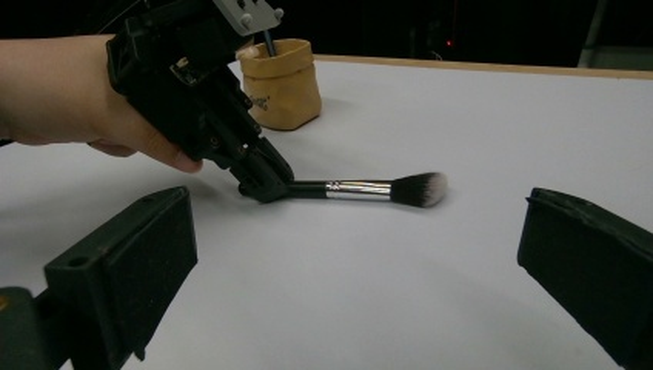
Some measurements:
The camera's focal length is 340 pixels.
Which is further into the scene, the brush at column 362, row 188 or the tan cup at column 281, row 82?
the tan cup
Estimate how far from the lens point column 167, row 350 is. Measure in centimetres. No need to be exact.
Close to 16 centimetres.
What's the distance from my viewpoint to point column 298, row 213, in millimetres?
That's 234 millimetres.
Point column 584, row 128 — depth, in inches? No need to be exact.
11 inches from the camera.
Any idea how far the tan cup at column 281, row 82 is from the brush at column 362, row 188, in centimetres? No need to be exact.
15 centimetres
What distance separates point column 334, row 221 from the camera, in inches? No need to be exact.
That's 9 inches.
